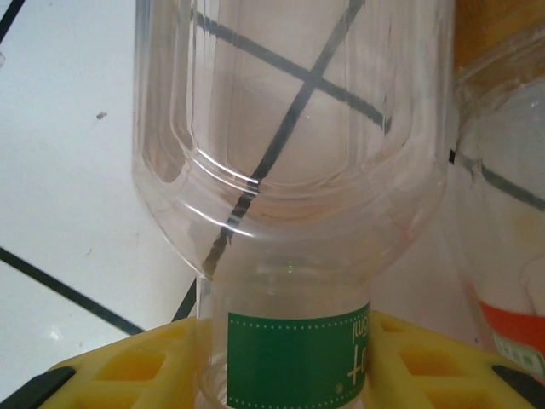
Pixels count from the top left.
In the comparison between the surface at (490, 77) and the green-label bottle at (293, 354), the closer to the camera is the green-label bottle at (293, 354).
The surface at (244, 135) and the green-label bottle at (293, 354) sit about 7 centimeters from each other.
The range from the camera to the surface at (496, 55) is 10 centimeters.
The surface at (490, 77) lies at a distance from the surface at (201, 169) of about 10 centimeters.
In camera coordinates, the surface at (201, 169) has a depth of 11 centimeters.
